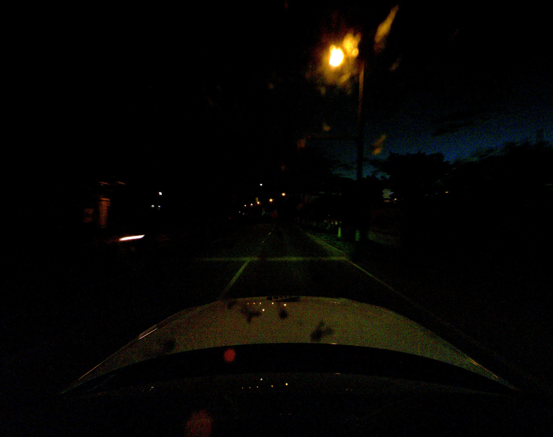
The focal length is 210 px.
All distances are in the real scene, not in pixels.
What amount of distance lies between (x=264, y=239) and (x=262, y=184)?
2806cm

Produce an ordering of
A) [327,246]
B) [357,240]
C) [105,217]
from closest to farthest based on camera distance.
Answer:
[327,246] → [357,240] → [105,217]

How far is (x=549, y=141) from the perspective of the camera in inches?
571

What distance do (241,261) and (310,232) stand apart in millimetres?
12652

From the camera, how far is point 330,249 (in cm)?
962

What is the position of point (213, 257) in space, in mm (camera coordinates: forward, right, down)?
(7812, -2532, 1509)

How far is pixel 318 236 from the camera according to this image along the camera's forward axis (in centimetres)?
1520

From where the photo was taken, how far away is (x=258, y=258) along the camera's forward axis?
7810 mm

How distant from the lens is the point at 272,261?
23.8 feet

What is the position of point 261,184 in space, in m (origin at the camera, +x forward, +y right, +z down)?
(41.62, -3.82, -6.42)

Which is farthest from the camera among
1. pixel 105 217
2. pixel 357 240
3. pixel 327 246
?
pixel 105 217

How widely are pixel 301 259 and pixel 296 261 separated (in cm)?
32

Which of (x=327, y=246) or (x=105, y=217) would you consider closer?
(x=327, y=246)

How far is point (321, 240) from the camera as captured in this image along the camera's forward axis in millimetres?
13007

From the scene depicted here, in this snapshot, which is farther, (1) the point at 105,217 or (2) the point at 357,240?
(1) the point at 105,217

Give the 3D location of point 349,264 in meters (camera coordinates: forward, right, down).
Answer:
(6.69, 2.22, 1.50)

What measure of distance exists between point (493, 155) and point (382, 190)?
2291 centimetres

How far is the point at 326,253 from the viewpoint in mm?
8699

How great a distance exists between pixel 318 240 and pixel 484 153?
1793 cm

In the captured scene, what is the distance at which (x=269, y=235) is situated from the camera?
17360mm

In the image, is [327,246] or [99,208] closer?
[327,246]

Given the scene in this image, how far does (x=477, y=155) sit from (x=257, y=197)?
129 ft

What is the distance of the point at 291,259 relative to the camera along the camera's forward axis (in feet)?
24.2
